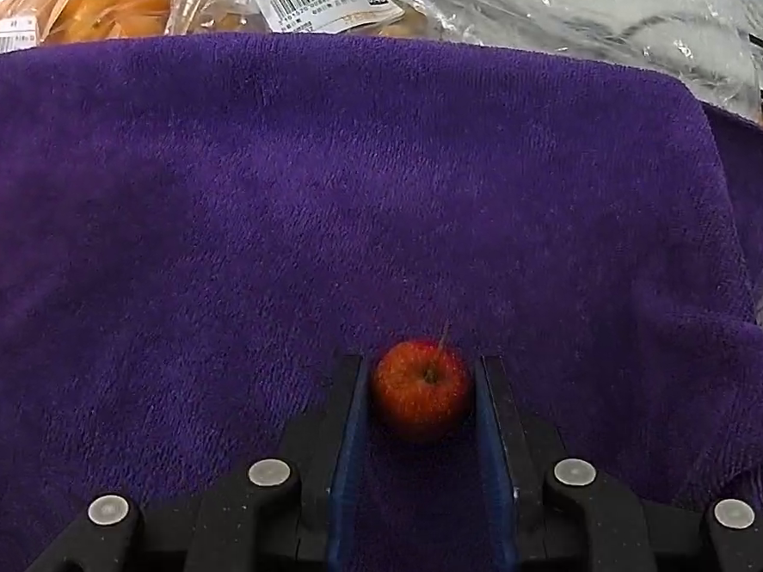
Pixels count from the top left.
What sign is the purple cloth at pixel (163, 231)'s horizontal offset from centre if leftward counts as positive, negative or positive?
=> Positive
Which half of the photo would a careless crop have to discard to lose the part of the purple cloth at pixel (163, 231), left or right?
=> Left
